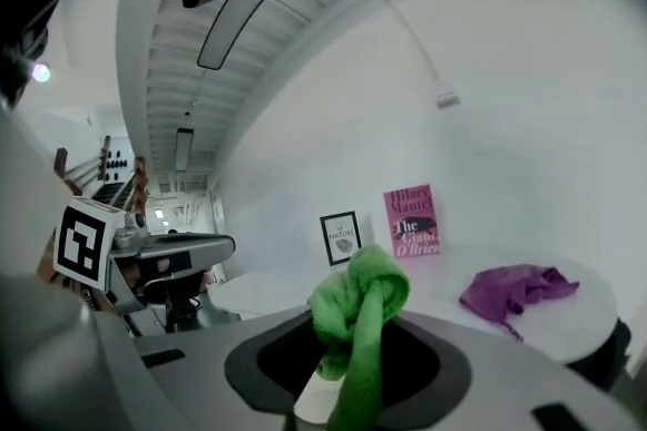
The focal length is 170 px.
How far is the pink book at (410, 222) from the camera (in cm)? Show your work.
Physical span ≈ 15.1 cm
Edges: (390, 226), (435, 218)
Span in the image = sqrt((435 - 390)^2 + (226 - 218)^2) = 46 px
Depth = focal length * physical span / span in the image = 170 * 15.1 / 46 = 55.8 cm
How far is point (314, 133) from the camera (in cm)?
88.0
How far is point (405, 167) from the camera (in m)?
0.62
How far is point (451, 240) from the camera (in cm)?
55.5
